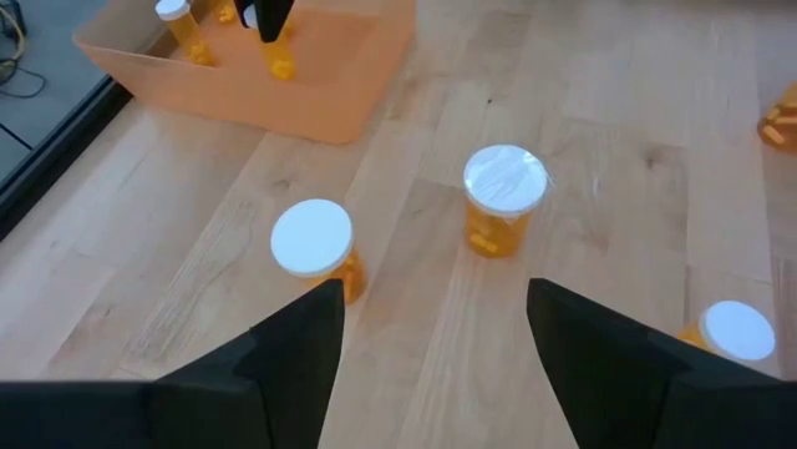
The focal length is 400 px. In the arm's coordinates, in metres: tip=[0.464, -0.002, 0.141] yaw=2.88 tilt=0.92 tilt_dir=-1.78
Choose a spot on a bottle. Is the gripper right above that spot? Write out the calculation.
Bottle: pixel (504, 176)
Spot straight below the gripper: (439, 395)
Gap right in the image ≈ 0.041 m
Gap up in the image ≈ 0.100 m
Image right, in the arm's axes = (cos(yaw), sin(yaw)) = (cos(2.88), sin(2.88)) = (-0.966, 0.259)
Image up, in the arm's axes = (-sin(yaw), cos(yaw)) = (-0.259, -0.966)
Move = gap right × image right + gap up × image up = 0.041 × (-0.966, 0.259) + 0.100 × (-0.259, -0.966) = (-0.066, -0.086) m
Goal = tip + move = (0.464, -0.002) + (-0.066, -0.086) = (0.398, -0.088) m
Length of the move = √((-0.066)² + (-0.086)²) = 0.108 m
Lined up (within 0.02 m)? 0.108 ≥ 0.02, so no
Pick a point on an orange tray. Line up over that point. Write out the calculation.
Orange tray: pixel (353, 36)
Spot straight below the gripper: (439, 395)
Gap right in the image ≈ -0.068 m
Gap up in the image ≈ 0.331 m
Image right, in the arm's axes = (cos(yaw), sin(yaw)) = (cos(2.88), sin(2.88)) = (-0.966, 0.259)
Image up, in the arm's axes = (-sin(yaw), cos(yaw)) = (-0.259, -0.966)
Move = gap right × image right + gap up × image up = -0.068 × (-0.966, 0.259) + 0.331 × (-0.259, -0.966) = (-0.020, -0.337) m
Goal = tip + move = (0.464, -0.002) + (-0.020, -0.337) = (0.444, -0.339) m
Length of the move = √((-0.020)² + (-0.337)²) = 0.338 m
Lined up already (within 0.02 m)? 0.338 ≥ 0.02, so no
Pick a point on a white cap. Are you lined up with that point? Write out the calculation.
White cap: pixel (311, 232)
Spot straight below the gripper: (439, 395)
Gap right in the image ≈ -0.065 m
Gap up in the image ≈ 0.072 m
Image right, in the arm's axes = (cos(yaw), sin(yaw)) = (cos(2.88), sin(2.88)) = (-0.966, 0.259)
Image up, in the arm's axes = (-sin(yaw), cos(yaw)) = (-0.259, -0.966)
Move = gap right × image right + gap up × image up = -0.065 × (-0.966, 0.259) + 0.072 × (-0.259, -0.966) = (0.044, -0.086) m
Goal = tip + move = (0.464, -0.002) + (0.044, -0.086) = (0.508, -0.088) m
Length of the move = √(0.044² + (-0.086)²) = 0.097 m
Lined up (within 0.02 m)? 0.097 ≥ 0.02, so no
